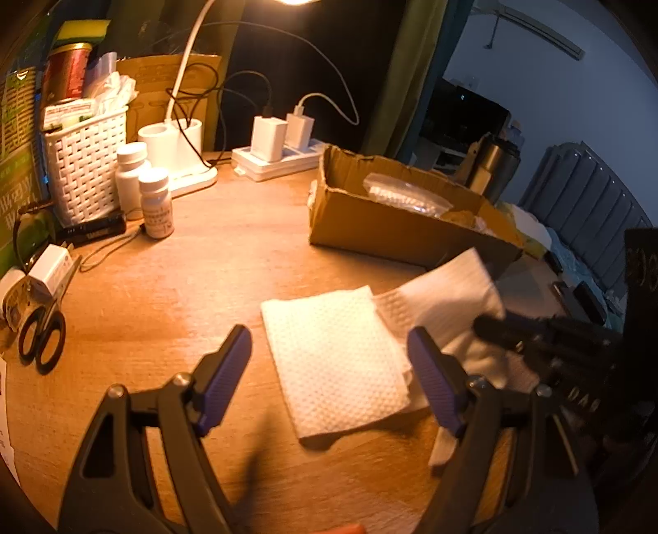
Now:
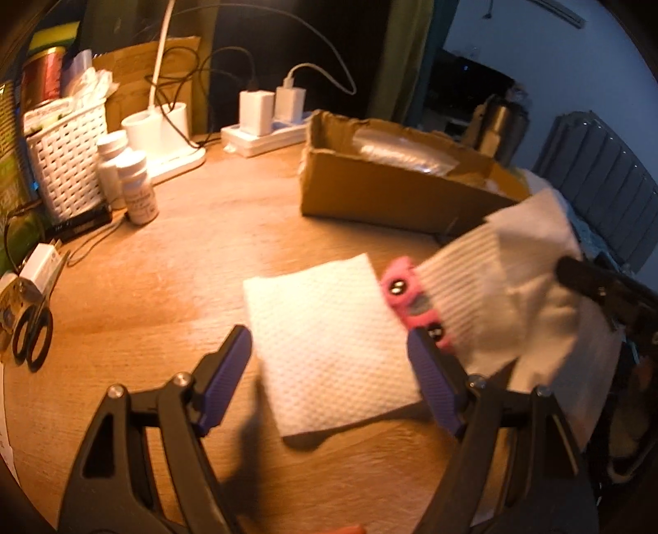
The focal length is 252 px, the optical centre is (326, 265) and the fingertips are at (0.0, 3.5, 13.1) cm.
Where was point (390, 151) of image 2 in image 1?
[394, 193]
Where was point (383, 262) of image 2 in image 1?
[382, 291]
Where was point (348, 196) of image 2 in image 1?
[353, 230]
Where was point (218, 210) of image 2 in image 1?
[233, 233]
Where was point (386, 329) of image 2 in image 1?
[385, 347]
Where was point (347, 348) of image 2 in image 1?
[352, 363]
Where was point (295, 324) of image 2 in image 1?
[310, 343]
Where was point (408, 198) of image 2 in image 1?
[407, 235]
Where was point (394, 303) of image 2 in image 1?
[392, 326]
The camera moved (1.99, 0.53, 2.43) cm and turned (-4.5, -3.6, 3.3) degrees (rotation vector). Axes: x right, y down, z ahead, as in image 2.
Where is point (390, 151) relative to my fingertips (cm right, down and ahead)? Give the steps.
In image 1: (394, 193)
Lens distortion: too large to triangulate
Estimated depth ≈ 18.3 cm
Right of the camera ≈ 5.1 cm
Down from the camera ≈ -9.1 cm
Offset = (right, down, depth) − fingertips = (5.1, -9.1, 18.3) − (0.0, 3.5, 13.1) = (5.1, -12.6, 5.2) cm
Is that point where the fingertips would close? no
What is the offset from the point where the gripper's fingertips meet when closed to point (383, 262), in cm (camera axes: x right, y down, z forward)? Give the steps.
In image 1: (382, 291)
Lens distortion: small
With the camera's turn undone = (382, 291) rotated by (4.5, 3.6, -3.3) degrees = (399, 268)
Disparity in x = 399 − 383 = 16 px
Pixels from centre = 399 − 326 = 73 px
Depth = (focal length × move right − pixels from centre × move ahead) ÷ disparity = (252 × 1.99 − 73 × 2.43) ÷ 16 = (501.48 − 177.39) ÷ 16 = 324.09 ÷ 16 = 20.3 cm
Right of the camera = (x − centre x) × depth ÷ focal length = (383 − 326) × 20.3 ÷ 252 = 4.6 cm
Down from the camera = (y − centre y) × depth ÷ focal length = (262 − 265) × 20.3 ÷ 252 = -0.2 cm
Offset = (right, down, depth) − fingertips = (4.6, -0.2, 20.3) − (0.0, 3.5, 13.1) = (4.6, -3.7, 7.2) cm
Is that point where the fingertips would close? no
